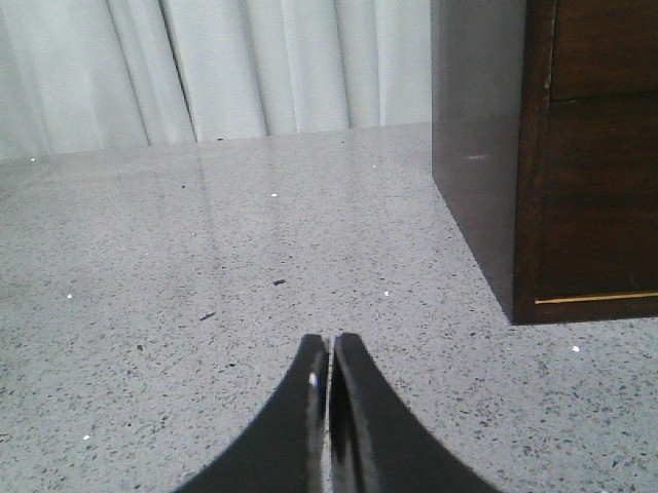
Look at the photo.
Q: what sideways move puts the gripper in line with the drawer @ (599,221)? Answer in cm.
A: 13.2 cm to the right.
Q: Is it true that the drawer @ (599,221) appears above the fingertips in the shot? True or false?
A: True.
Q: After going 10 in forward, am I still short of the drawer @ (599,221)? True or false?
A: False.
